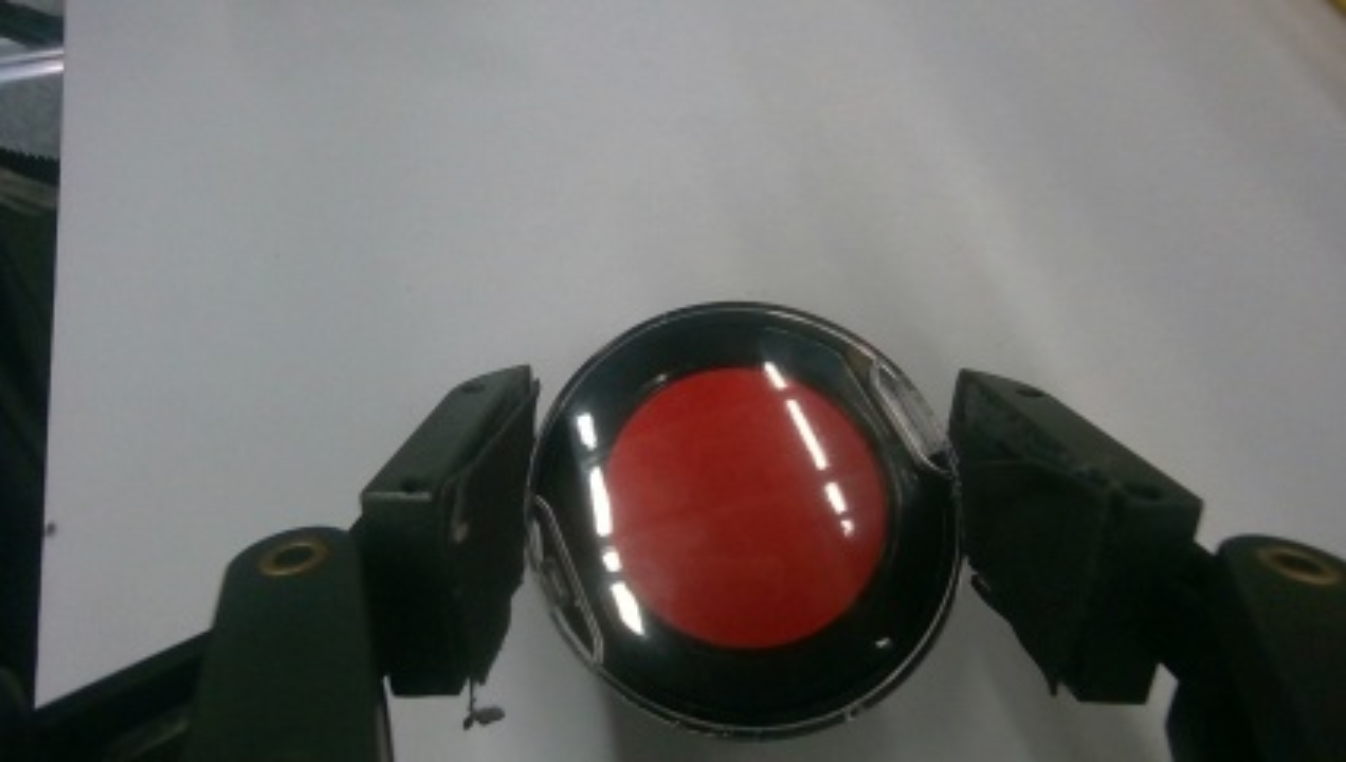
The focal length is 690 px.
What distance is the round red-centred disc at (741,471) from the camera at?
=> 8.3 cm from the camera.
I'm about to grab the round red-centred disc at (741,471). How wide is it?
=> The round red-centred disc at (741,471): about 3.3 cm.
